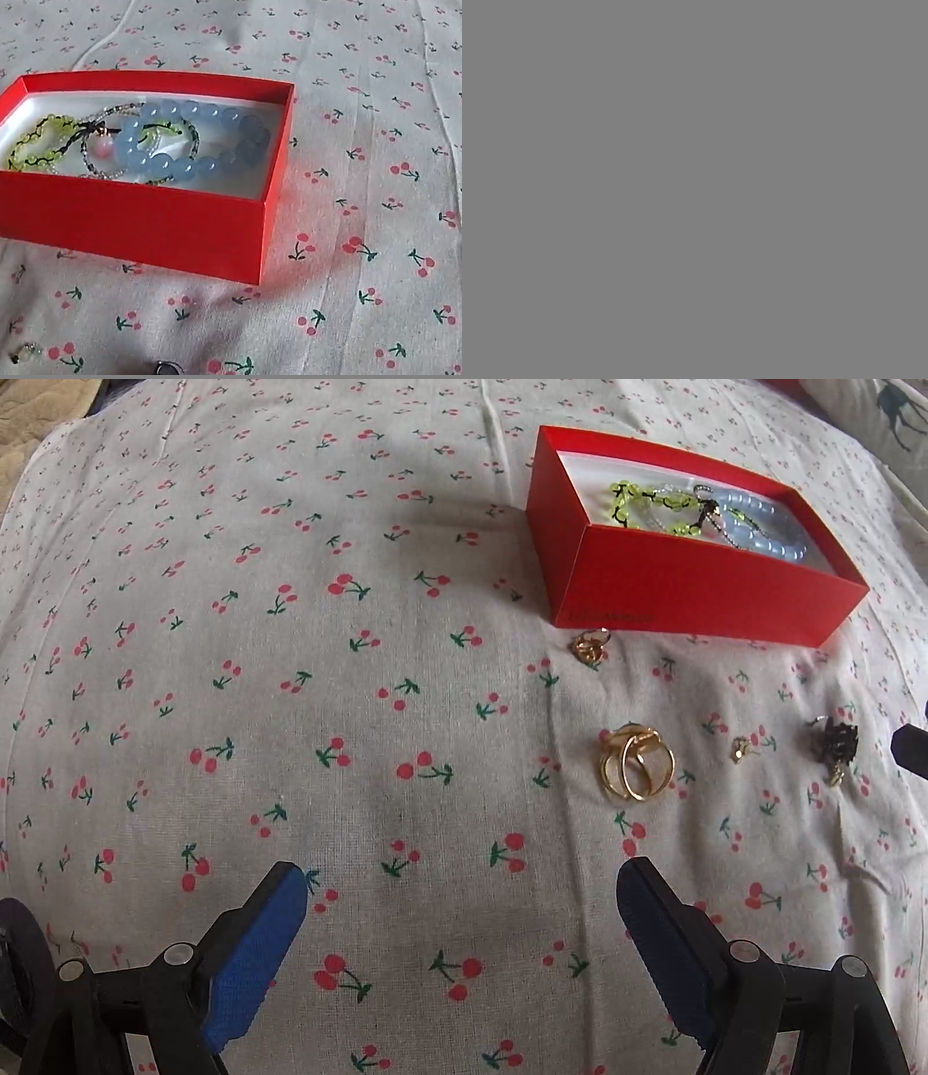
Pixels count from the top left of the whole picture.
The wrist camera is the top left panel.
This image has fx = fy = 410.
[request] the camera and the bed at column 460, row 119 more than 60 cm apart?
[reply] No
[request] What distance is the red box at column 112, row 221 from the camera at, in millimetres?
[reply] About 181 mm
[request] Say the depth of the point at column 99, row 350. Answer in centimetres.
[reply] About 16.9 cm
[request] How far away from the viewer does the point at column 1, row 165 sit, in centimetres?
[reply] About 21.2 cm
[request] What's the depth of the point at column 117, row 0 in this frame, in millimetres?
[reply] About 413 mm
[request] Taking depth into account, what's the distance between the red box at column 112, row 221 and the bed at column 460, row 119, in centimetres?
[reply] About 27.1 cm
